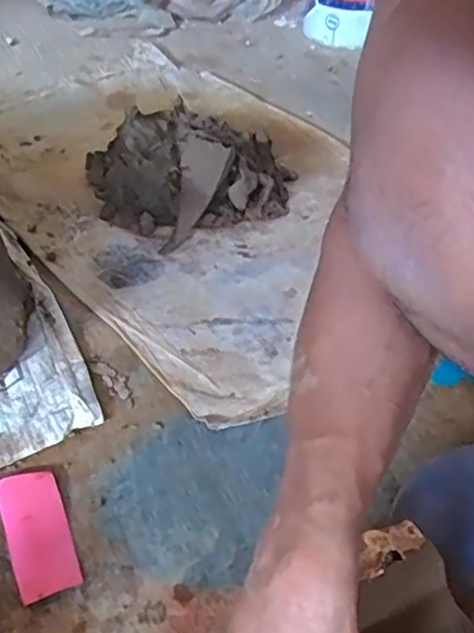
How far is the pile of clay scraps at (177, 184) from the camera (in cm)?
79.0
